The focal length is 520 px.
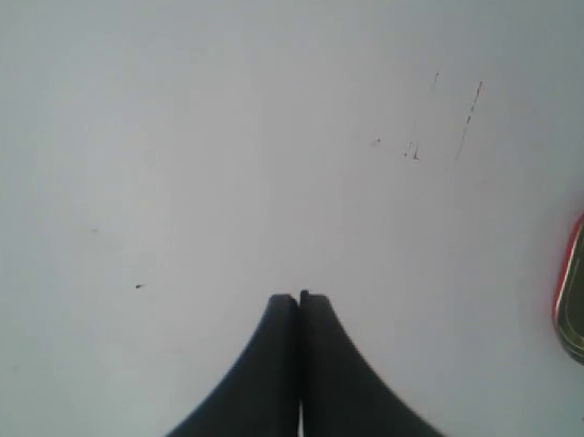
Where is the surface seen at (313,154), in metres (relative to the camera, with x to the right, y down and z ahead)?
(0.010, -0.029, 0.234)

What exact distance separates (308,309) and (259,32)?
0.156m

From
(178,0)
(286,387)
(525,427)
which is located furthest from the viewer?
(525,427)

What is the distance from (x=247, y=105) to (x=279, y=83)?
0.017 metres

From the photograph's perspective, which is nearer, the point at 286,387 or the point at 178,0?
the point at 286,387

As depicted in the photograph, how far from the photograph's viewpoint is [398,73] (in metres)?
0.228

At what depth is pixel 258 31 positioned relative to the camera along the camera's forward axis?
22.6 cm

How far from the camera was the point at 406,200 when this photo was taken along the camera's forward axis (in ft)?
0.781

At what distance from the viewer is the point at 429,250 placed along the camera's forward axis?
0.243 meters

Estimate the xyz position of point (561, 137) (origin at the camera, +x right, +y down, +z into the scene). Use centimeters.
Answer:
(12.0, -3.6, 23.4)

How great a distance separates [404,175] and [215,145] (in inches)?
3.40

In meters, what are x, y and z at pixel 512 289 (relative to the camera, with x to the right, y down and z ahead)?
(0.103, 0.033, 0.247)

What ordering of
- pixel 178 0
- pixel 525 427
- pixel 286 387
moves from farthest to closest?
pixel 525 427 → pixel 178 0 → pixel 286 387

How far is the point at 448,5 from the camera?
224 mm

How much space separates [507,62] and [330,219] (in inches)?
4.07

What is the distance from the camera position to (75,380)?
263 millimetres

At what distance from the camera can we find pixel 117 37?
22.9cm

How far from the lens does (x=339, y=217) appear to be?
23.9cm

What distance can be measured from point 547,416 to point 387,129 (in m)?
0.160

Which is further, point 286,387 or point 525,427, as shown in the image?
point 525,427

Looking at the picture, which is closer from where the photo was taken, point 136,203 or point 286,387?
point 286,387

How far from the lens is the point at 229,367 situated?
253 mm

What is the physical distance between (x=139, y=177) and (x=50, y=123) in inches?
1.84
